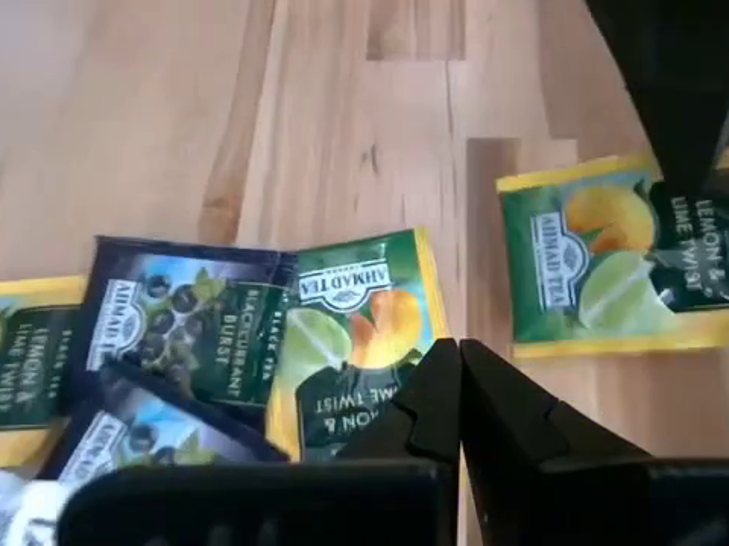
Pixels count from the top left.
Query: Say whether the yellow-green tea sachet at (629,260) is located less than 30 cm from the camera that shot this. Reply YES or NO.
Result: YES
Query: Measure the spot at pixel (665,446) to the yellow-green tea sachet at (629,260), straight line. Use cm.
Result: 6.3
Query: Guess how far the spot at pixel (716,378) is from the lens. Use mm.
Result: 152
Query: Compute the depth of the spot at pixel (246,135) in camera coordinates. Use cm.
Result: 21.1
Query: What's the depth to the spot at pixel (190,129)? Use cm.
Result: 21.6
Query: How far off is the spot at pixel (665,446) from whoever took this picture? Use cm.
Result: 14.7
